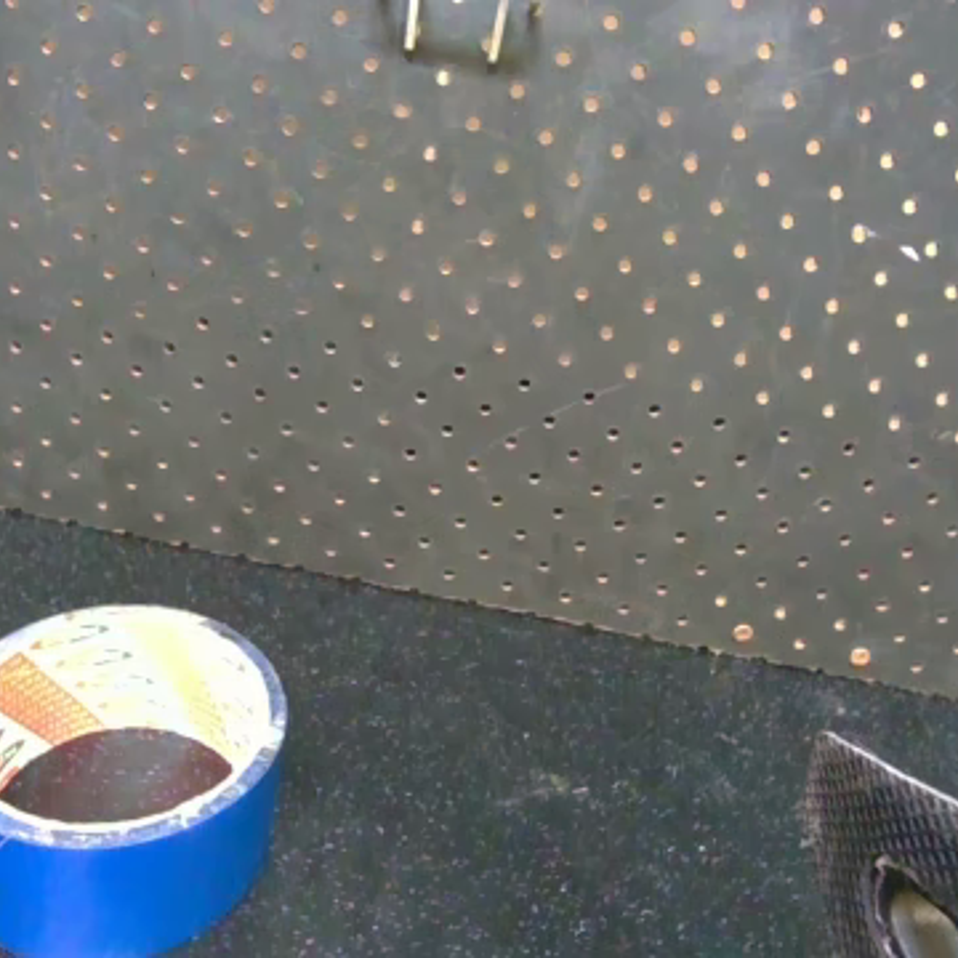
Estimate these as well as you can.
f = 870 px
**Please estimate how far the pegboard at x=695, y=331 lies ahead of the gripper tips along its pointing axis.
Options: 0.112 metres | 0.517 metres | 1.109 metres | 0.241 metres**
0.241 metres

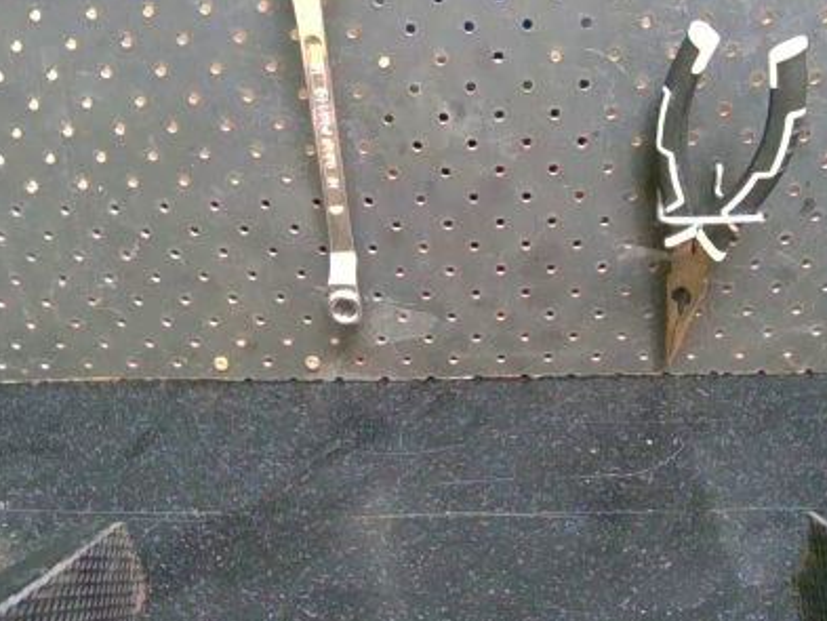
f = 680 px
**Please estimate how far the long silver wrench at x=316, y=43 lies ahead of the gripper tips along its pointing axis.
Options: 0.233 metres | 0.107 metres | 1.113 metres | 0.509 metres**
0.233 metres

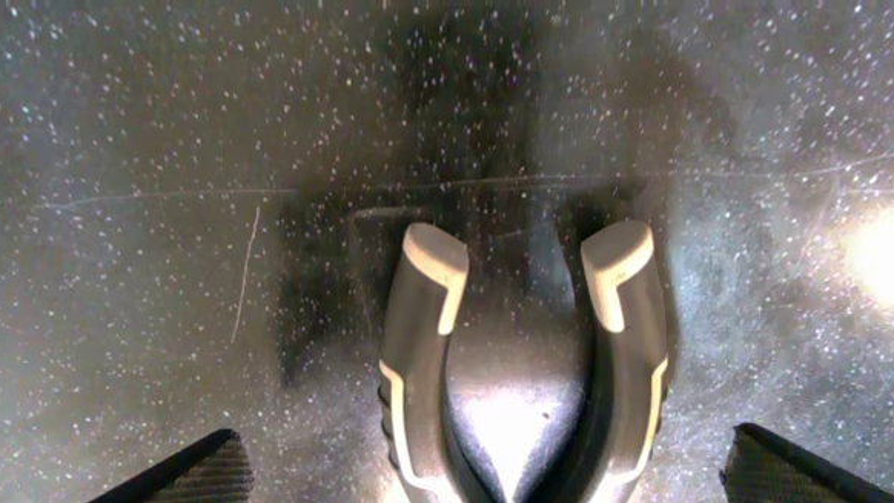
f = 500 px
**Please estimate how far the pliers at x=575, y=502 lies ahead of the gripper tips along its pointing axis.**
0.006 metres

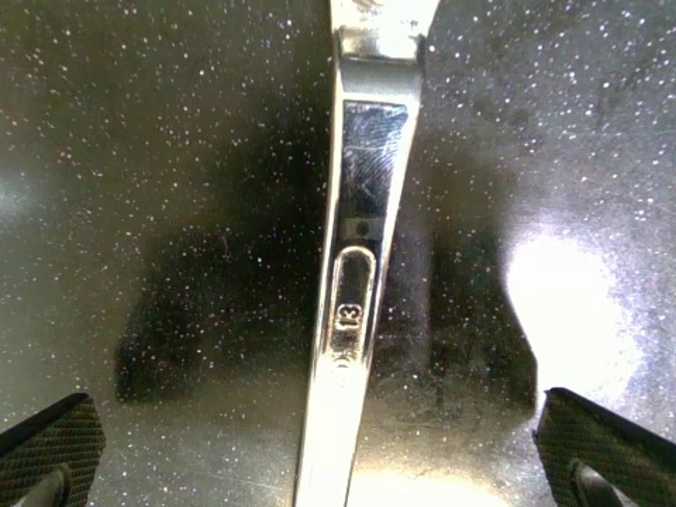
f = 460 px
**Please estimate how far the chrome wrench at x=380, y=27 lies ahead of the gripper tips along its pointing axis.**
0.021 metres

